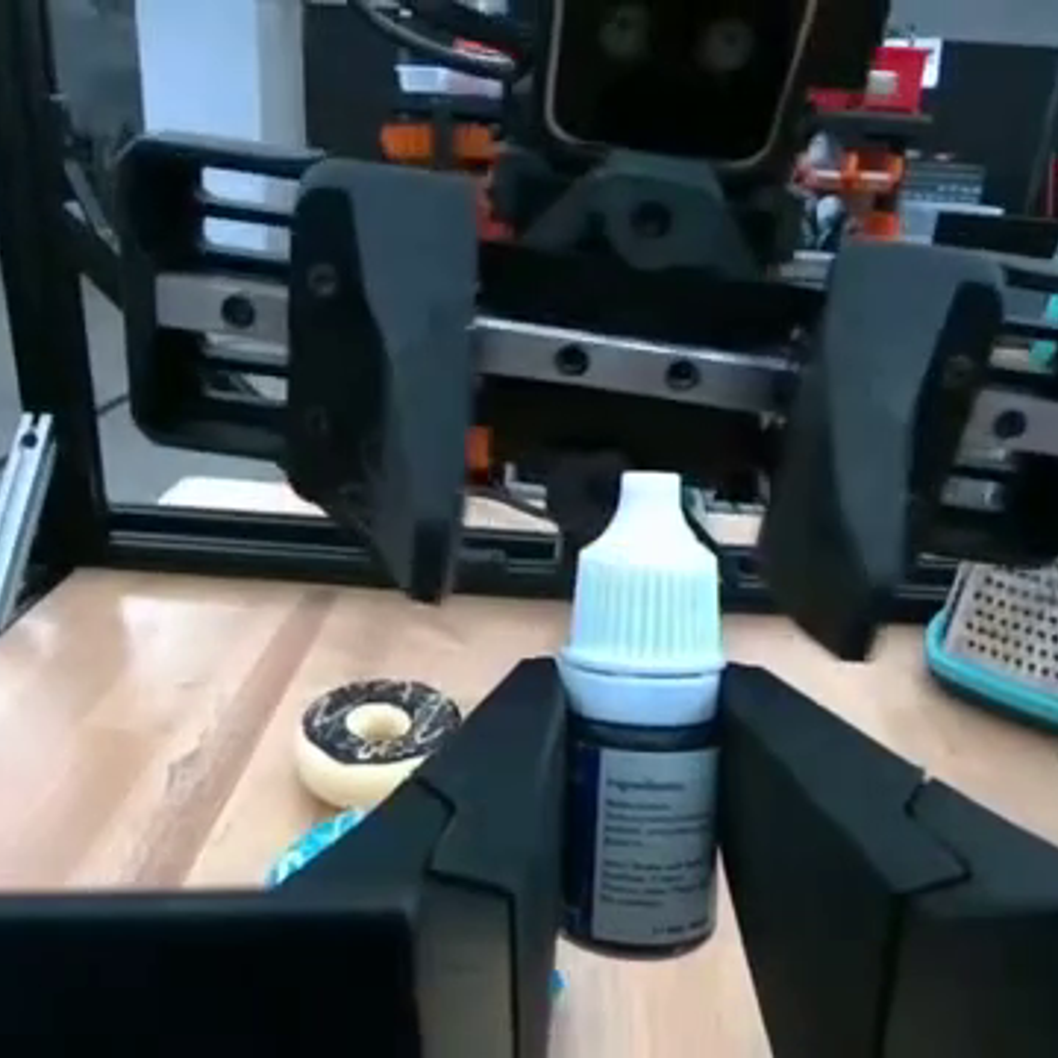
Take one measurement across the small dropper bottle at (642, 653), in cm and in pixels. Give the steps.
True size: about 5.0 cm
Edges: (629, 949), (650, 473)
Apparent size = sqrt((650 - 629)^2 + (949 - 473)^2) = 476 px
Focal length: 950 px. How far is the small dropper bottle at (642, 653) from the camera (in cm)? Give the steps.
Distance from the camera = focal length * true size / apparent size = 950 * 5.0 / 476 = 10.0 cm
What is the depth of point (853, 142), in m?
1.973
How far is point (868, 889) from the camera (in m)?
0.063
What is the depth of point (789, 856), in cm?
7.7
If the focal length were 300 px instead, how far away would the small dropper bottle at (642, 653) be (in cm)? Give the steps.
Distance from the camera = focal length * true size / apparent size = 300 * 5.0 / 476 = 3.2 cm
